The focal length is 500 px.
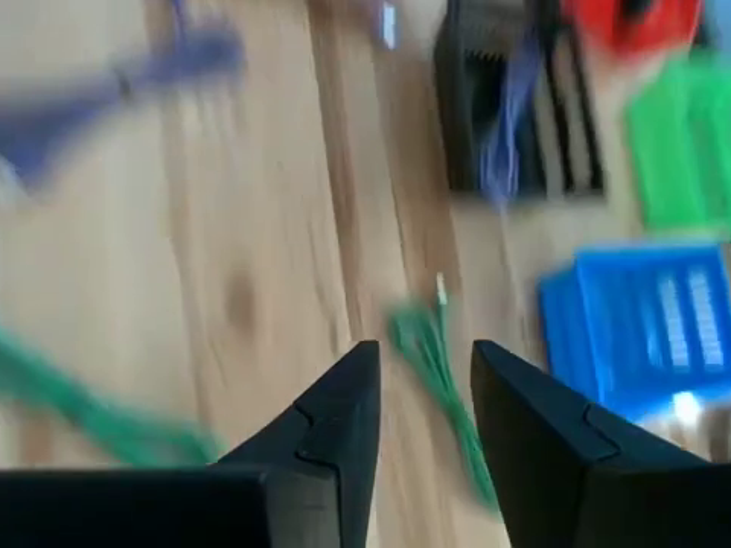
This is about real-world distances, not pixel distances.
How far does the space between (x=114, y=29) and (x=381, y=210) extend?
190mm

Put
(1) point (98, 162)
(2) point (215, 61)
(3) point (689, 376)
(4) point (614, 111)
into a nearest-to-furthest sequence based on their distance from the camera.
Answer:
(1) point (98, 162) → (2) point (215, 61) → (3) point (689, 376) → (4) point (614, 111)

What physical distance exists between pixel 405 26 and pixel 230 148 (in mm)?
167

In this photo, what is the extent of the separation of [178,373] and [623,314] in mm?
346

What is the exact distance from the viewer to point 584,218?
0.407m

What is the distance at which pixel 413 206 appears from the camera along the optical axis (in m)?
0.346

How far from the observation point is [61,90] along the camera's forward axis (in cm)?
27.3

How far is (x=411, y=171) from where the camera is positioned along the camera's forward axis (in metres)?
0.350

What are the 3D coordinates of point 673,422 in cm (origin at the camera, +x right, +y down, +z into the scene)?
(26.0, 12.5, 40.1)

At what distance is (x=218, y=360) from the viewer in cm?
28.3

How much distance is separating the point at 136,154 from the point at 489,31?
25.3cm

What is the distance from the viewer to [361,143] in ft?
1.107

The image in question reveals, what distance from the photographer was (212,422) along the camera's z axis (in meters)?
0.277

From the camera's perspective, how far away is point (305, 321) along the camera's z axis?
30.6 centimetres

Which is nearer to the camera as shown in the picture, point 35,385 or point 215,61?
point 35,385

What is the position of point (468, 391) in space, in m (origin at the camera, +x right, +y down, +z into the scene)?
(0.072, 0.082, 0.341)

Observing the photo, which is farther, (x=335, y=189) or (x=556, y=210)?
(x=556, y=210)
